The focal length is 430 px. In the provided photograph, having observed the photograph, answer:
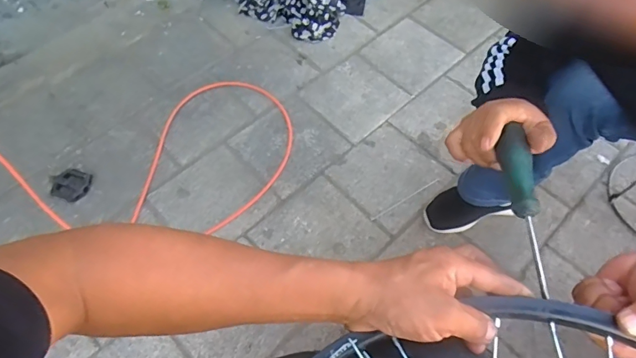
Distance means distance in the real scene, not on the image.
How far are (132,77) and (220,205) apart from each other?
0.520 meters

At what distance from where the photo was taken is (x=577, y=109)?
2.033ft

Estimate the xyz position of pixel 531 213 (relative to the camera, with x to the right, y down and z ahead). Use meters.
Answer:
(0.206, 0.033, 0.412)

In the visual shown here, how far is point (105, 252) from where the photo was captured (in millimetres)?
307

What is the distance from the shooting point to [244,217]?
3.247 feet

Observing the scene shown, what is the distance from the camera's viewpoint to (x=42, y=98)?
1.167m

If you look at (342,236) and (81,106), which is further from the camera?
(81,106)

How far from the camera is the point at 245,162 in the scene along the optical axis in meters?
1.075

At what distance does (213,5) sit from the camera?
4.646ft

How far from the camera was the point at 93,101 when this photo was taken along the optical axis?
1180mm

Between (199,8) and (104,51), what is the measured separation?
1.107ft

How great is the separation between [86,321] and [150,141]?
2.793 ft

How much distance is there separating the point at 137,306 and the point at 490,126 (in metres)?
0.364

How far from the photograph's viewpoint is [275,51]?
128.7 centimetres

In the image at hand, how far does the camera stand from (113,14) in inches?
52.38

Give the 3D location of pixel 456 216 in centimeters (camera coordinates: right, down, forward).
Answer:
(30.6, 8.4, 94.5)

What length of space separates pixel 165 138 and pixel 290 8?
0.603 meters

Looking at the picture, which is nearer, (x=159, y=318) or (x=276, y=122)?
(x=159, y=318)

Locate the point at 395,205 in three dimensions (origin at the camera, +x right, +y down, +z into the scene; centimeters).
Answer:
(18.5, 6.4, 101.5)

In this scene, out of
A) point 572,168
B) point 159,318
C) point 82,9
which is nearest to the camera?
point 159,318

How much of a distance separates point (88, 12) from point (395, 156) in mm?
1020

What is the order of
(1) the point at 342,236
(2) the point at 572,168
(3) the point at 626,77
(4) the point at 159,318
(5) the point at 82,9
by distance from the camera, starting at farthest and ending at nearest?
(5) the point at 82,9, (2) the point at 572,168, (1) the point at 342,236, (3) the point at 626,77, (4) the point at 159,318

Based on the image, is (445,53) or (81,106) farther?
(445,53)
